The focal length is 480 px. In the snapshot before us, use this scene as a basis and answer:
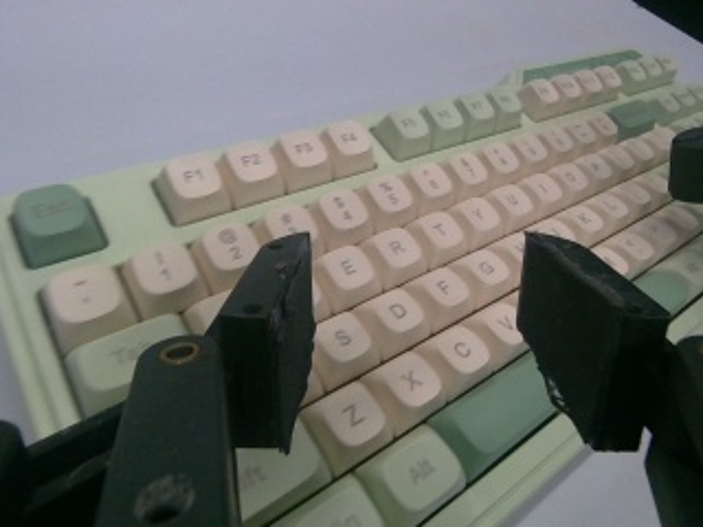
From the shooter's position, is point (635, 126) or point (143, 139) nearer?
point (143, 139)

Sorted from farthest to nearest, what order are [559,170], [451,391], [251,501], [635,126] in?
1. [635,126]
2. [559,170]
3. [451,391]
4. [251,501]

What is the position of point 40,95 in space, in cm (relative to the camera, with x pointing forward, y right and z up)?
(20.9, -13.3, 7.2)

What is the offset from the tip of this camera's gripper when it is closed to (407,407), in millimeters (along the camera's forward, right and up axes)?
(7, 0, -34)

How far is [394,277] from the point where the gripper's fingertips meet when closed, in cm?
3.5

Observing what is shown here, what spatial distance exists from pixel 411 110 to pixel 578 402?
0.454 feet

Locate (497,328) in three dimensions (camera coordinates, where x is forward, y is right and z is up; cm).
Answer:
(13.9, 4.3, -1.9)

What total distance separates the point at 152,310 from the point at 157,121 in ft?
0.407

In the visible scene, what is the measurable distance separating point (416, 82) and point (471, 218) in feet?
0.484

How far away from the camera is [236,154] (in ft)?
0.494

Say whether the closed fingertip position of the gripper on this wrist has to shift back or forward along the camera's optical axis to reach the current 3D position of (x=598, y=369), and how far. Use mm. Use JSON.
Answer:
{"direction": "back", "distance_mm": 40}

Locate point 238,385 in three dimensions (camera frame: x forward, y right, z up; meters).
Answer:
(0.073, -0.017, -0.019)

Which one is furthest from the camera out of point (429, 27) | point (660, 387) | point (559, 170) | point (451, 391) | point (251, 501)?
point (429, 27)

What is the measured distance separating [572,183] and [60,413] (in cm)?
18.9

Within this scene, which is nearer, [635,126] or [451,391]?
[451,391]

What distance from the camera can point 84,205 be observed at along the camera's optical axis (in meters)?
0.128

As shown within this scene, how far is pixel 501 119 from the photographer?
0.206 meters

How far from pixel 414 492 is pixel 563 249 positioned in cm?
6.3

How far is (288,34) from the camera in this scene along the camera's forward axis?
0.285 metres

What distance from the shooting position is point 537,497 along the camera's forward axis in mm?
138

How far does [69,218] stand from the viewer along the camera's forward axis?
125mm

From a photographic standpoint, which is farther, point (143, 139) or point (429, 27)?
point (429, 27)

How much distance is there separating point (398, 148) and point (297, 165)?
0.045 m

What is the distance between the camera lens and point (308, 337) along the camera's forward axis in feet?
0.305

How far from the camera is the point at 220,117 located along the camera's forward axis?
22.4 cm

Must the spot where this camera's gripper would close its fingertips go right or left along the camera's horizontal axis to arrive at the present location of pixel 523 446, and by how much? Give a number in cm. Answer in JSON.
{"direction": "right", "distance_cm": 3.2}

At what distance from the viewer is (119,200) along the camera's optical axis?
142mm
